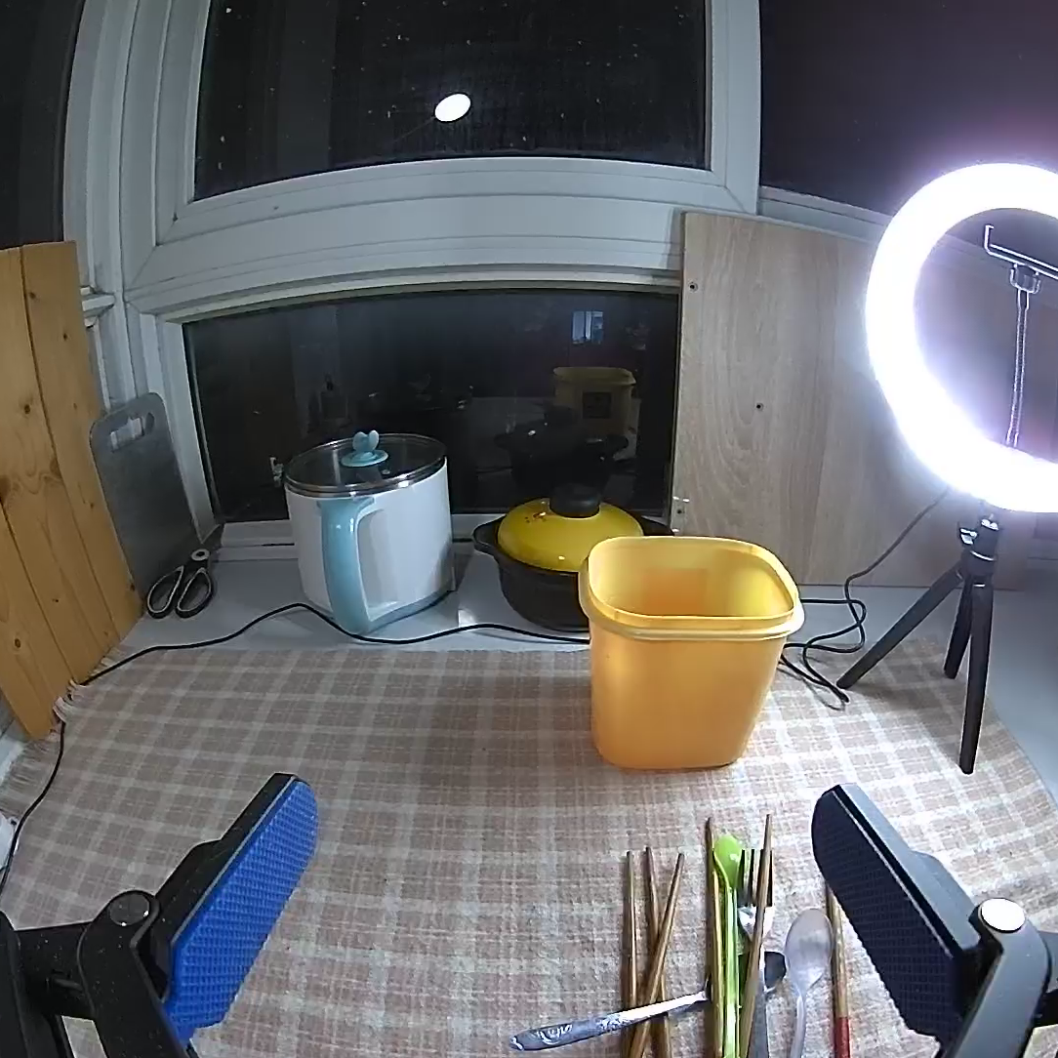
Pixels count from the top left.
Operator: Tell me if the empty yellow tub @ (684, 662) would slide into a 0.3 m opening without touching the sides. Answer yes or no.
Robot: yes
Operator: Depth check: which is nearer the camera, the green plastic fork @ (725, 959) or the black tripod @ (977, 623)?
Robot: That would be the green plastic fork.
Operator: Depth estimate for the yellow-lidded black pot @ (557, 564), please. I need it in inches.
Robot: About 21.0 in.
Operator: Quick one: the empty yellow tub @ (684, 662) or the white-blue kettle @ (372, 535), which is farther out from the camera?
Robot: The white-blue kettle sits farther back.
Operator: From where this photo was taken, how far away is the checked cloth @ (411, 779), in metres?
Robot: The checked cloth @ (411, 779) sits about 0.415 m away.
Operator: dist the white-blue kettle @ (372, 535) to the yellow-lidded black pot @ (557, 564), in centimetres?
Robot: Estimated: 16.9 cm.
